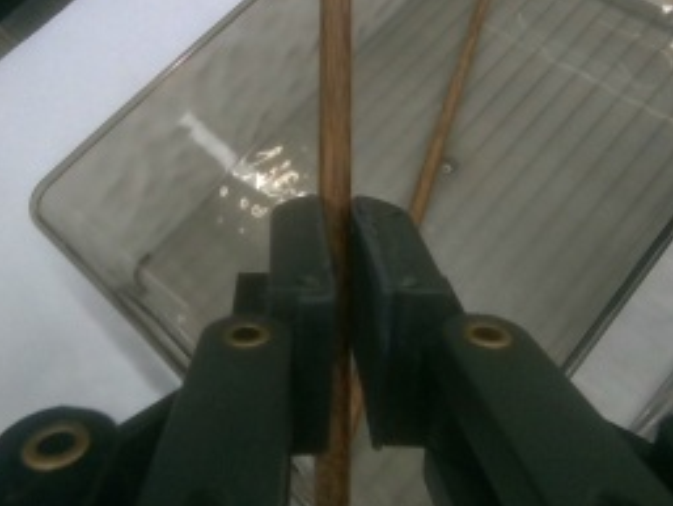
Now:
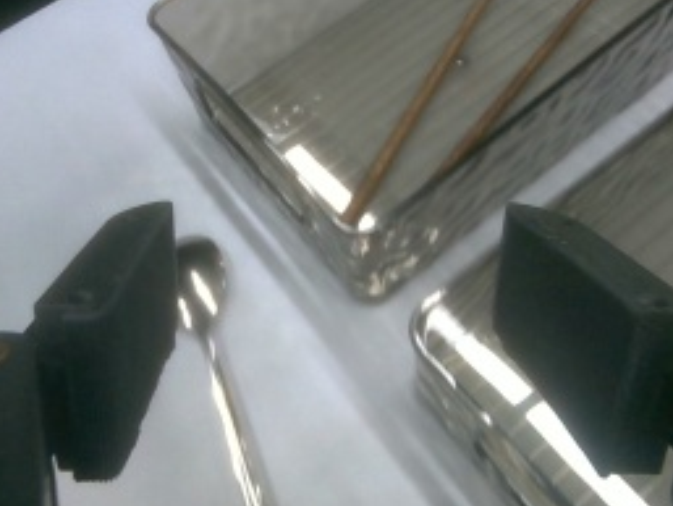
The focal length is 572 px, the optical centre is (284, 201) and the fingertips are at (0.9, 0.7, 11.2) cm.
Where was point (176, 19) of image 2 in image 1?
[71, 193]
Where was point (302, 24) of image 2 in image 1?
[241, 139]
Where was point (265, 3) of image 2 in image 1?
[190, 133]
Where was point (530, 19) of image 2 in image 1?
[522, 98]
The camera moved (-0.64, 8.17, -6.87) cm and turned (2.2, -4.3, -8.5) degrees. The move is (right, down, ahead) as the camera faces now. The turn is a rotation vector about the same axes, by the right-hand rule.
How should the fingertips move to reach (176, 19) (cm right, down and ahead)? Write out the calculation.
Same point in image 1: (71, 193)
Lens distortion: small
With the camera's turn undone = (71, 193) rotated by (-2.2, 4.3, 8.5) degrees = (120, 187)
Parallax in y = 187 − 19 = 168 px
Pixels from centre = 187 − 201 = -14 px
Depth = (focal length × move down − pixels from centre × move ahead) ÷ parallax = (572 × 8.17 − (-14) × (-6.87)) ÷ 168 = (4673.24 − 96.18) ÷ 168 = 4577.06 ÷ 168 = 27.2 cm
Right of the camera = (x − centre x) × depth ÷ focal length = (176 − 284) × 27.2 ÷ 572 = -5.1 cm
Down from the camera = (y − centre y) × depth ÷ focal length = (19 − 201) × 27.2 ÷ 572 = -8.7 cm
Offset = (right, down, depth) − fingertips = (-5.1, -8.7, 27.2) − (0.9, 0.7, 11.2) = (-6.0, -9.4, 16.0) cm
Is that point where the fingertips would close? no
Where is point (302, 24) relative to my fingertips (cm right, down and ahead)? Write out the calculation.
Same point in image 1: (241, 139)
Lens distortion: small
With the camera's turn undone = (241, 139) rotated by (-2.2, 4.3, 8.5) degrees = (292, 159)
Parallax in y = 159 − 24 = 135 px
Pixels from centre = 159 − 201 = -42 px
Depth = (focal length × move down − pixels from centre × move ahead) ÷ parallax = (572 × 8.17 − (-42) × (-6.87)) ÷ 135 = (4673.24 − 288.54) ÷ 135 = 4384.7 ÷ 135 = 32.5 cm
Right of the camera = (x − centre x) × depth ÷ focal length = (302 − 284) × 32.5 ÷ 572 = 1.0 cm
Down from the camera = (y − centre y) × depth ÷ focal length = (24 − 201) × 32.5 ÷ 572 = -10.1 cm
Offset = (right, down, depth) − fingertips = (1.0, -10.1, 32.5) − (0.9, 0.7, 11.2) = (0.1, -10.8, 21.3) cm
Is that point where the fingertips would close? no
